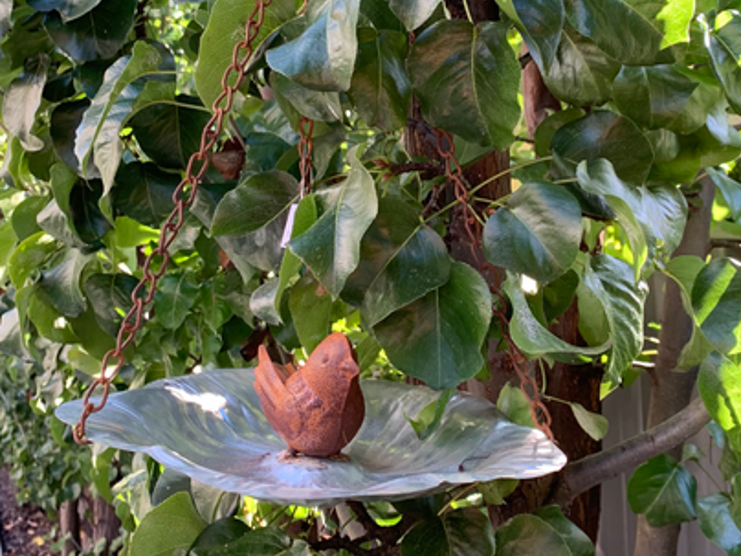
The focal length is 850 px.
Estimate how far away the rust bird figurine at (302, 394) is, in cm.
58.6
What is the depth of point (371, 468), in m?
0.606
